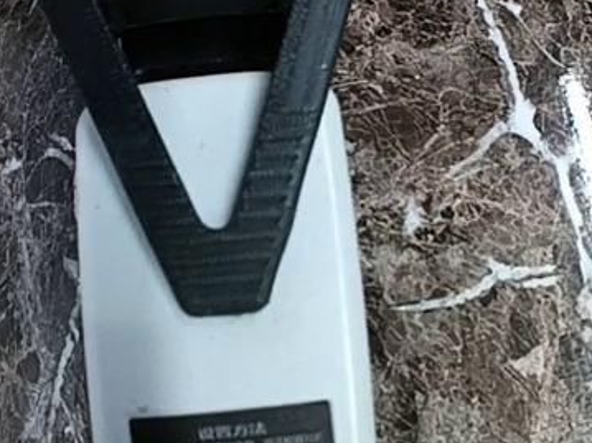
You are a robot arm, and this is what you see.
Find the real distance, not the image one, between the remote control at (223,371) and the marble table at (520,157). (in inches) The distance from the remote control at (223,371) to the marble table at (520,157) is 7.2 inches.
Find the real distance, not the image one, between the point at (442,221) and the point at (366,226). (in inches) The distance from the point at (442,221) to the point at (366,226) is 1.3 inches.
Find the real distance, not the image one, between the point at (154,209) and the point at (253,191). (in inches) The distance from the point at (154,209) to the point at (253,191) is 0.7 inches.
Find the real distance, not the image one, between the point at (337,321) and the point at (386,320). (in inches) The distance from the point at (337,321) to the point at (386,320) is 5.5 inches.
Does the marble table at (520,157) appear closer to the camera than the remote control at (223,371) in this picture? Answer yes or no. No
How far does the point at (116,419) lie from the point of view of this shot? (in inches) Relative to the camera, the point at (116,419) sits at a depth of 3.7 inches.
